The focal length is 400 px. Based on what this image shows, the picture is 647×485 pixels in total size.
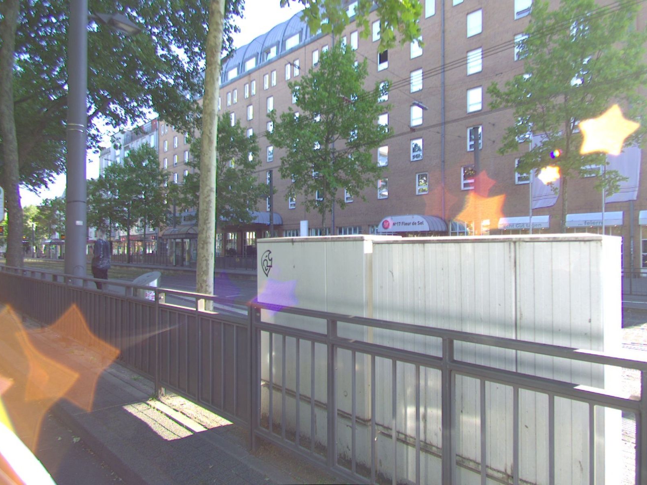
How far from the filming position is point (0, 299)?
29.6ft

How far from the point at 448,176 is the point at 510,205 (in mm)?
5154

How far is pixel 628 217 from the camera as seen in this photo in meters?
22.8

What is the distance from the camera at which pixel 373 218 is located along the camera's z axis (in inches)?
1398

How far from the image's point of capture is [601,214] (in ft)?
77.5

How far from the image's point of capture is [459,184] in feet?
98.2

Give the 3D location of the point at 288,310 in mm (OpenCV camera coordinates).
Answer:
(-973, 1809, 11128)

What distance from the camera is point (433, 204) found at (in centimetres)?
3142

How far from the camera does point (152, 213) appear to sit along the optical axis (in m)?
36.6

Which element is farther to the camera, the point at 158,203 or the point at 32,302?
the point at 158,203

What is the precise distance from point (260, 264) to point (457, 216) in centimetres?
2901

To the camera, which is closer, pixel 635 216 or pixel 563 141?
pixel 563 141

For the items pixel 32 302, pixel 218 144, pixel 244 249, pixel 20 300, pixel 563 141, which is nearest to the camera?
pixel 218 144

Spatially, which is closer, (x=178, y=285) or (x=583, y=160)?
(x=583, y=160)

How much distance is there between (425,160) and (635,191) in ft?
49.8

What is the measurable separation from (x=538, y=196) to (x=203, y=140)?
21.9m

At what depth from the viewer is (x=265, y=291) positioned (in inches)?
644

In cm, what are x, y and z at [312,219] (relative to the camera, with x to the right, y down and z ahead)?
(-111, -230, 4080)

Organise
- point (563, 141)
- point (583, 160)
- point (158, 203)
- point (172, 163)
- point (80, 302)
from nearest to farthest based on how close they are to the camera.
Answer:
point (80, 302) < point (583, 160) < point (563, 141) < point (158, 203) < point (172, 163)

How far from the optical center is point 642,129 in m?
11.5

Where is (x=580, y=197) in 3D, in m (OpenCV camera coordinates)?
(15.69, -2.66, 24.45)

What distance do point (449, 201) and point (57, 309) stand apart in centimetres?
2829

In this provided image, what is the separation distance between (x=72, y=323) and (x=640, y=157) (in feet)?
76.0
